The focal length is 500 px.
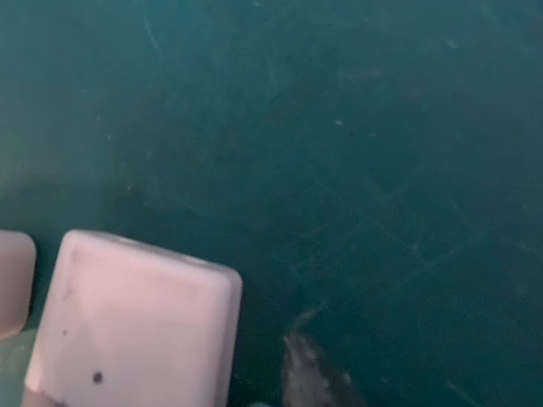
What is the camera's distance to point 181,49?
0.137 metres

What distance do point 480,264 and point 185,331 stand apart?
6.5cm

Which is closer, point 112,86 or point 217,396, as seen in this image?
point 217,396

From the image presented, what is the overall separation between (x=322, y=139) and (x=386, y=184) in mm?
17

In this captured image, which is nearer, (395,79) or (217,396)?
(217,396)

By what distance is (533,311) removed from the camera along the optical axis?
0.415 feet

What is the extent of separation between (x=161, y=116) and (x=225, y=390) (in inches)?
2.56

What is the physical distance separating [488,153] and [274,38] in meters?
0.053

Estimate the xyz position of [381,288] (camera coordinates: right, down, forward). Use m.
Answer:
(0.022, 0.016, 0.129)

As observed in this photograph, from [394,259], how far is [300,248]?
20mm

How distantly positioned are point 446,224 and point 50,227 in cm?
9.8

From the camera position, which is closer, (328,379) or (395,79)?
(328,379)

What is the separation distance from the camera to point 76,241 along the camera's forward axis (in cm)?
10.4

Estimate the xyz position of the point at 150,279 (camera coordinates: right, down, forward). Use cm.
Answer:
(-2.4, 1.4, 10.2)

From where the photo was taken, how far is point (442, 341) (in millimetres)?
127

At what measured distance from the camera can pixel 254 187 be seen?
0.132 meters

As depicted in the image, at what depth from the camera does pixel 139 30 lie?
0.138 meters

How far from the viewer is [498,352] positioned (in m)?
0.126

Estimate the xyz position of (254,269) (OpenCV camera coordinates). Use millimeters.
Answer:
(-6, 14, 131)

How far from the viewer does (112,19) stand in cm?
13.9

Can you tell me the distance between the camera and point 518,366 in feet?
0.413
